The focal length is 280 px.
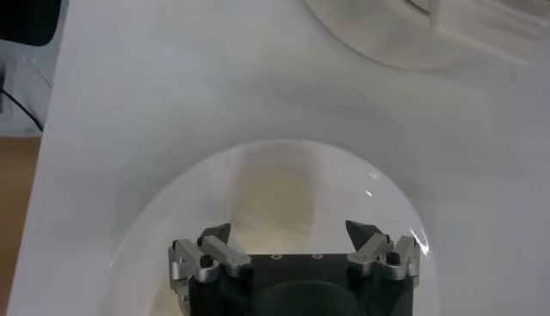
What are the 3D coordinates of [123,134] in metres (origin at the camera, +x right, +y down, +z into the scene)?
(-0.132, -0.025, 0.242)

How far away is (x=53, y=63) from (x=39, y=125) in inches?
6.14

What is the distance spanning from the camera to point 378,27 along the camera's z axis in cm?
28.0

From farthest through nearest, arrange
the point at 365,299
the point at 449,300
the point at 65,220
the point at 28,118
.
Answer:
the point at 28,118 > the point at 449,300 > the point at 65,220 > the point at 365,299

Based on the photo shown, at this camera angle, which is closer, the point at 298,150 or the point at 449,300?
the point at 298,150

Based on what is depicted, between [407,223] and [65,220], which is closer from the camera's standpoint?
[65,220]

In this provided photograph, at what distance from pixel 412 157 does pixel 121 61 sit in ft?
0.991

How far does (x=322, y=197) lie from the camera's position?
10.74 inches

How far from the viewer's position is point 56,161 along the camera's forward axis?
230 mm

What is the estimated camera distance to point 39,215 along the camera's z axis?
22.6 centimetres

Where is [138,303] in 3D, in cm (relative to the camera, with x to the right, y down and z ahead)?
(-11.4, 11.5, 23.1)

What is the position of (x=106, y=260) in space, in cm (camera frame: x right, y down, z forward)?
(-14.4, 8.2, 23.7)

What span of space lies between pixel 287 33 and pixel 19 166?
1.064 meters

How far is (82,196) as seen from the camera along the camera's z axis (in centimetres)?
23.4

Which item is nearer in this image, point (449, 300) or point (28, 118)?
point (449, 300)

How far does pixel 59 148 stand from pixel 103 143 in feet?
0.108

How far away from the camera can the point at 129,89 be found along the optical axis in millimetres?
244

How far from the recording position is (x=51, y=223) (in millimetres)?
228

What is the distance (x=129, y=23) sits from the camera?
0.246 metres

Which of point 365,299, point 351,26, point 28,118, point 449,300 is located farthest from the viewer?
point 28,118

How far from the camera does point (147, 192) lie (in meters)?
0.246

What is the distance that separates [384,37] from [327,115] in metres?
0.097

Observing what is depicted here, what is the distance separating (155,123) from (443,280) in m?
0.343
